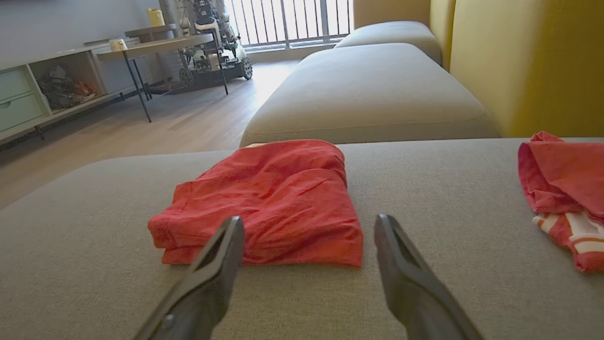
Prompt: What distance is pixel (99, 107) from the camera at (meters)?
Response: 2.963 meters

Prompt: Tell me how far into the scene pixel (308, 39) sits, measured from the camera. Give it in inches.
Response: 162.5 inches

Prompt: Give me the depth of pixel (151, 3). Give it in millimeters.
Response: 3502 millimeters

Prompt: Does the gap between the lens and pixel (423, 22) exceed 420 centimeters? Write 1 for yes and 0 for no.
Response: 0

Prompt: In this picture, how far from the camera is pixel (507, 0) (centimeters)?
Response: 71.1 centimeters

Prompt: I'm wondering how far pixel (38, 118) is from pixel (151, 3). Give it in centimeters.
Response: 201.4 centimeters

